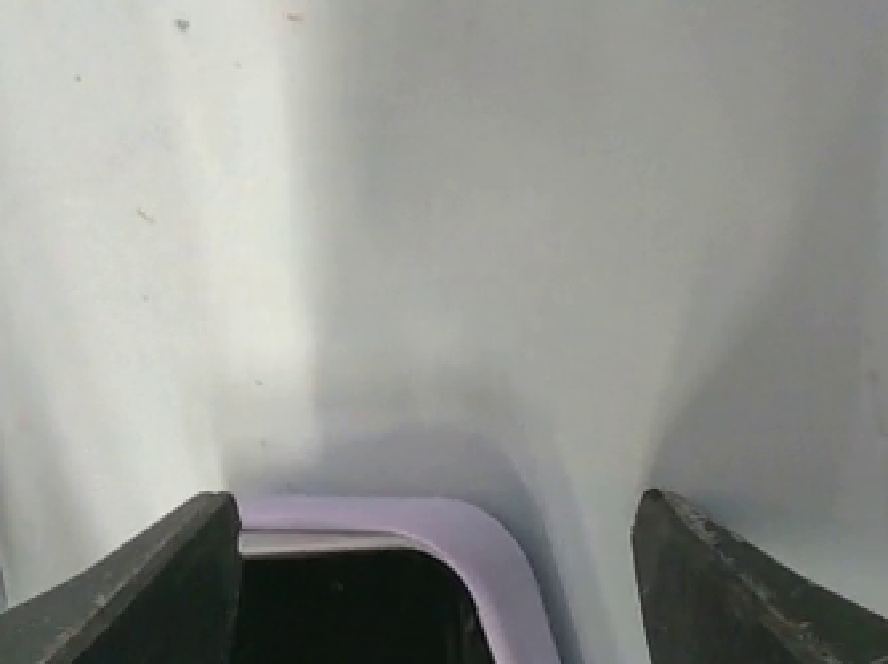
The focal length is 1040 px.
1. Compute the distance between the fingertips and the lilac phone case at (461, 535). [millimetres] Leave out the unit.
12
